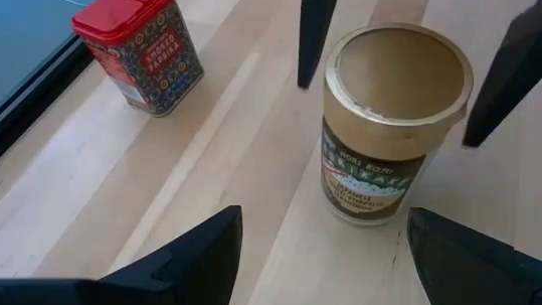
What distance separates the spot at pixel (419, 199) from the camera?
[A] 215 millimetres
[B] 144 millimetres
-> A
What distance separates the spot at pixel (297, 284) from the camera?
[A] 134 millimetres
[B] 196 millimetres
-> B
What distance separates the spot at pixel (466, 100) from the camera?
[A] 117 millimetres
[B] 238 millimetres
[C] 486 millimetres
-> A
